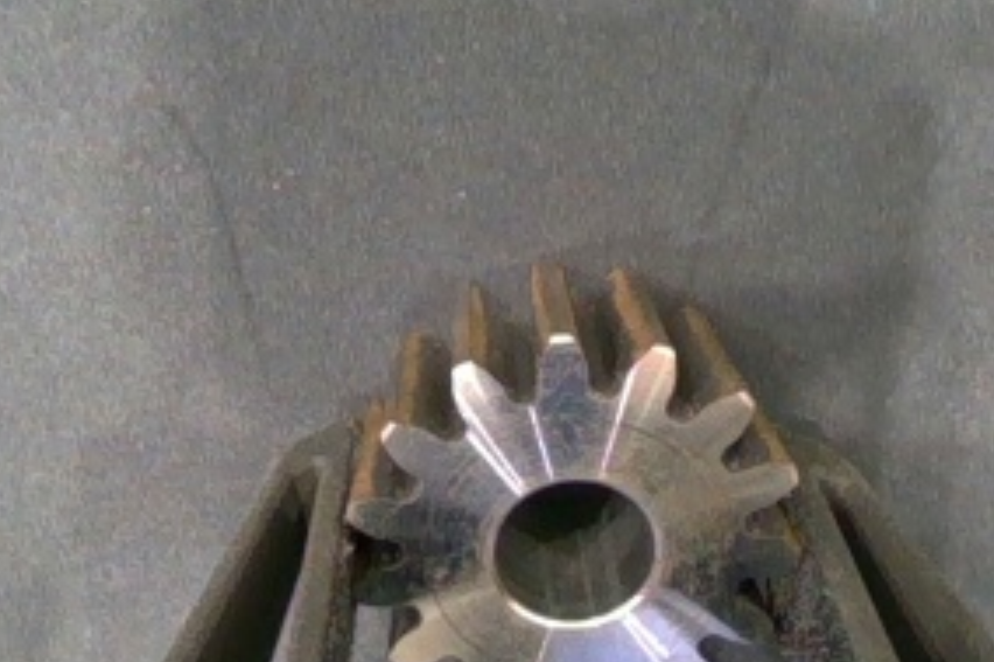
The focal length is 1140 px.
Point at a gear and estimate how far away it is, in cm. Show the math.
Position in the image: (558, 534)
Edges: (370, 427), (730, 563)
Span in the image = √((730 − 370)² + (563 − 427)²) = 385 px
Physical span ≈ 3.8 cm
Depth = focal length × physical span / span in the image = 1140 × 3.8 / 385 = 11.3 cm
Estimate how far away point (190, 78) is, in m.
0.11
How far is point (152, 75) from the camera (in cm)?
11.2
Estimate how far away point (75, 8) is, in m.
0.11
